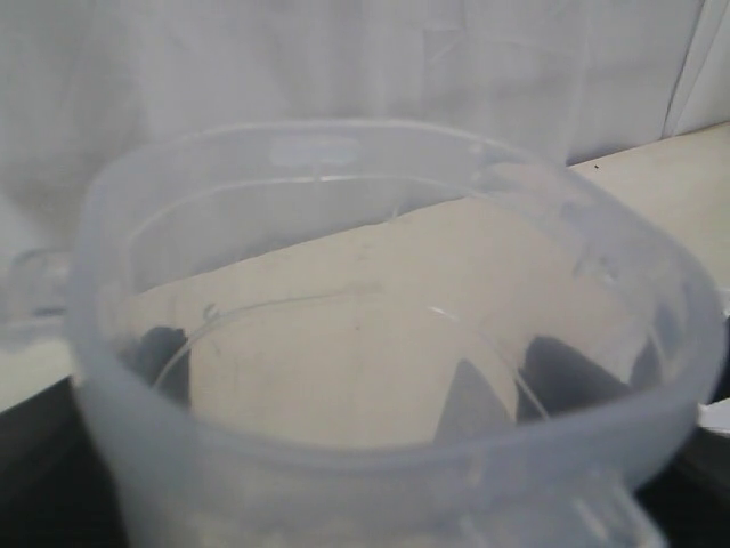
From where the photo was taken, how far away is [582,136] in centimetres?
72.7

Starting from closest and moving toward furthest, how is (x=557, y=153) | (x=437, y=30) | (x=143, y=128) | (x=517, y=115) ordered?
(x=143, y=128) → (x=437, y=30) → (x=517, y=115) → (x=557, y=153)

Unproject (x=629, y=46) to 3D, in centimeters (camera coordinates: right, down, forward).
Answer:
(32.9, -25.0, 70.2)

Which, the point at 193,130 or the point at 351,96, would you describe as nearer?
the point at 193,130

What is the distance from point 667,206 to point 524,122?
17.8 centimetres

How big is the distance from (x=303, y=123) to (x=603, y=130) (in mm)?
454

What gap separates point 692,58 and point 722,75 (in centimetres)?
10.4

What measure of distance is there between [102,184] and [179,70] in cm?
10.1

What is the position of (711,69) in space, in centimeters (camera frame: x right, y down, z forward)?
(50.3, -25.8, 81.9)

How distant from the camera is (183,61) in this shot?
0.411 metres

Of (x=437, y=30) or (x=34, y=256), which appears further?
(x=437, y=30)

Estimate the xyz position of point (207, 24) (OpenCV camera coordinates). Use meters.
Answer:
(-0.113, -0.162, 0.410)

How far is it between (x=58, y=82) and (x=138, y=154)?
7.0 cm

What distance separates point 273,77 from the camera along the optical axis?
455 mm

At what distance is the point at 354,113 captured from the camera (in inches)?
20.15

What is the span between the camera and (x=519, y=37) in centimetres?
59.2

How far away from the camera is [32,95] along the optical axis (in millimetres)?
367

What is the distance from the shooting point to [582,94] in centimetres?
69.1

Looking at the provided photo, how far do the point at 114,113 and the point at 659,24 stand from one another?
2.176 feet

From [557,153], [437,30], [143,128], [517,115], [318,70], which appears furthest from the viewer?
[557,153]

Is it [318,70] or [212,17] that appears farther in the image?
[318,70]

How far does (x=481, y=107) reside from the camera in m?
0.602

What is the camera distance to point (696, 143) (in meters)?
0.813
